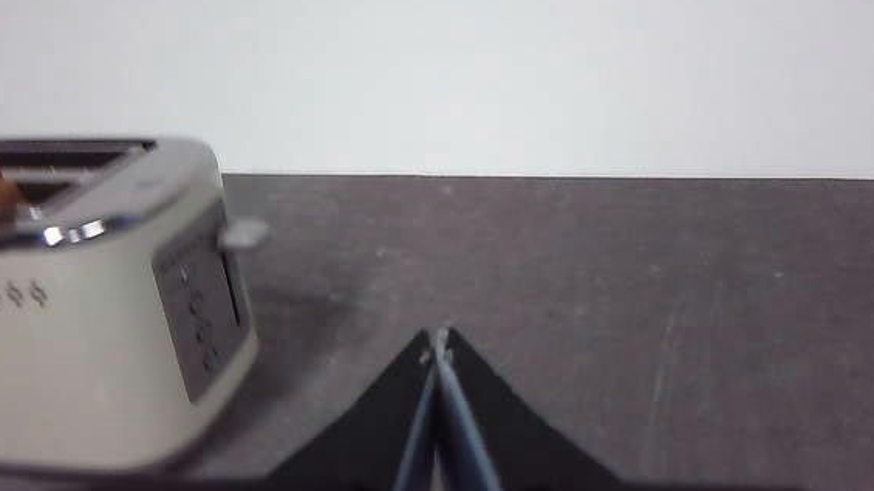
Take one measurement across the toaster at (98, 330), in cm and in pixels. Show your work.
Actual size ≈ 20.5 cm
Edge pixels: (98, 140), (98, 470)
Size in the image = 470 - 140 = 330 px
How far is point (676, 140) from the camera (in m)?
0.759
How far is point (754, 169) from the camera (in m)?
0.755
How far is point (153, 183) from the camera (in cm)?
40.1
